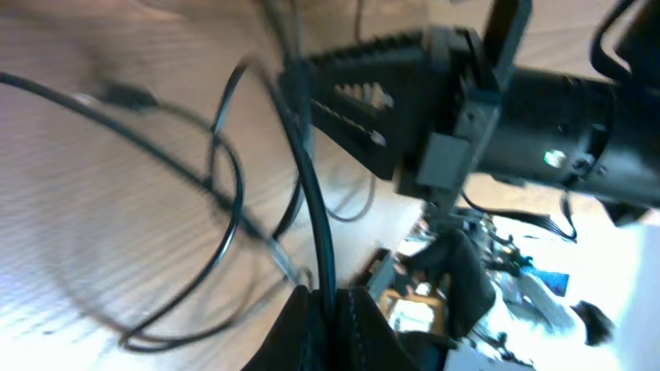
the spot at (288, 154) further than 20 cm from cam
(Y/N)
=> Y.
the spot at (269, 284) further than 20 cm from cam
(Y/N)
=> Y.
the spot at (212, 99) further than 10 cm from cam
(Y/N)
=> Y.
the spot at (158, 129) further than 50 cm from cam
(Y/N)
=> N.
the spot at (226, 313) further than 70 cm from cam
(Y/N)
=> N.
the spot at (554, 69) further than 100 cm from cam
(Y/N)
=> N.
How far does the camera sit from the spot at (211, 350), in cm? Digits only.
=> 29.1
